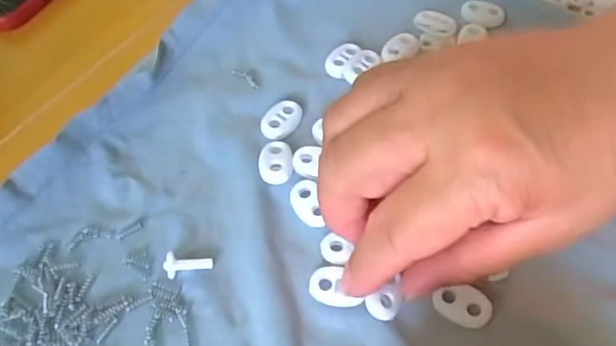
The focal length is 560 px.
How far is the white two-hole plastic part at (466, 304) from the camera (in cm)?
21.5
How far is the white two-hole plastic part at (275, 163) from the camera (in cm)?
25.2
